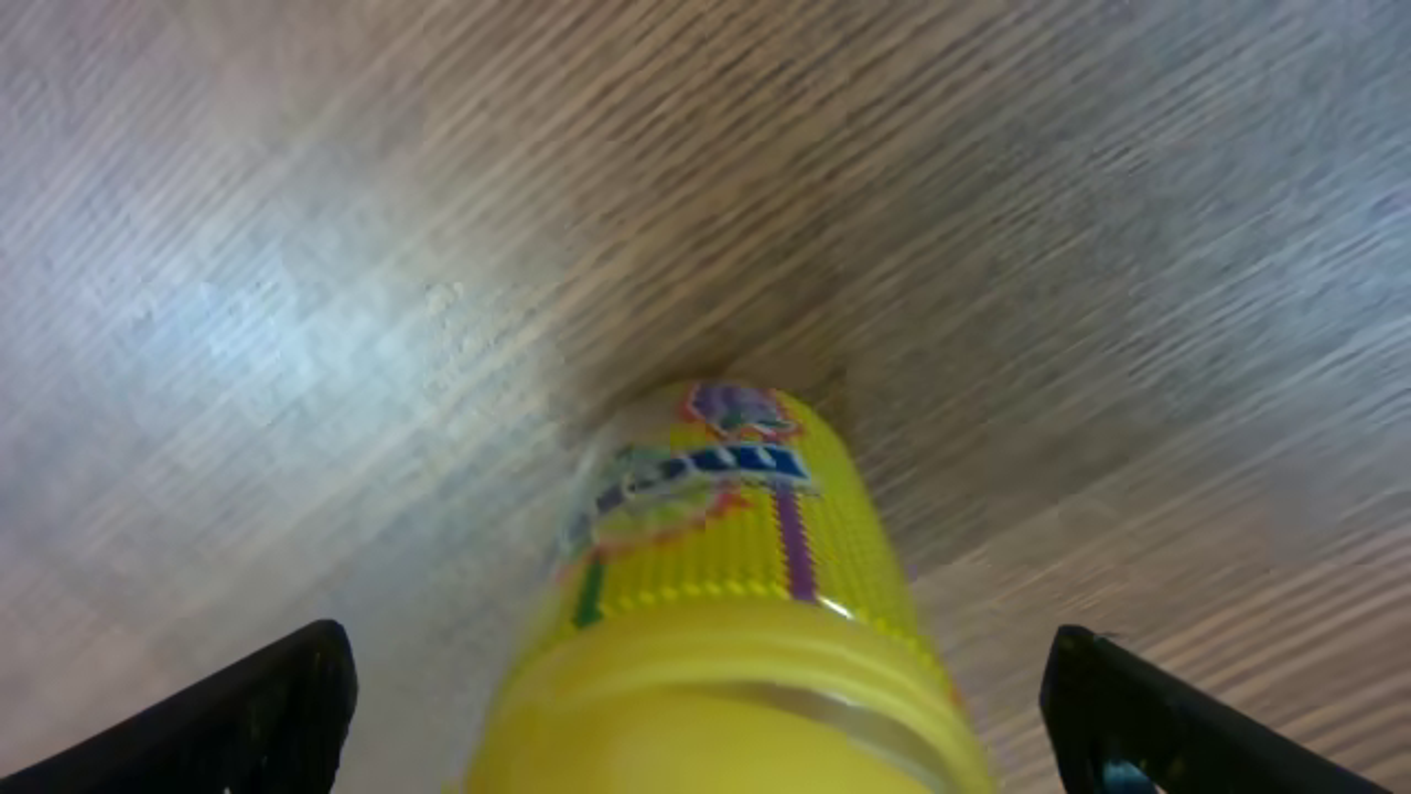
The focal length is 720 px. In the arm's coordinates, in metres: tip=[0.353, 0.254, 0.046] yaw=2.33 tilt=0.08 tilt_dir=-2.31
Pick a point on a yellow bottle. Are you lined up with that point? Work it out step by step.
Yellow bottle: pixel (722, 561)
Going straight down, the gripper lands at: (701, 470)
Error right in the picture: about 0.003 m
Error up in the picture: about 0.019 m (measured in the arm's xy plane; from this camera angle, the point appears below the landing spot)
Picture right, in the arm's axes = (cos(yaw), sin(yaw)) = (cos(2.33), sin(2.33)) = (-0.688, 0.725)
Picture up, in the arm's axes = (-sin(yaw), cos(yaw)) = (-0.725, -0.688)
Move = error right * picture right + error up * picture up = 0.003 * (-0.688, 0.725) + 0.019 * (-0.725, -0.688) = (-0.016, -0.011) m
Goal = tip + move = (0.353, 0.254) + (-0.016, -0.011) = (0.337, 0.243) m
Length of the move = sqrt((-0.016)^2 + (-0.011)^2) = 0.019 m
Lined up (within 0.02 m)? 0.019 < 0.02, so yes
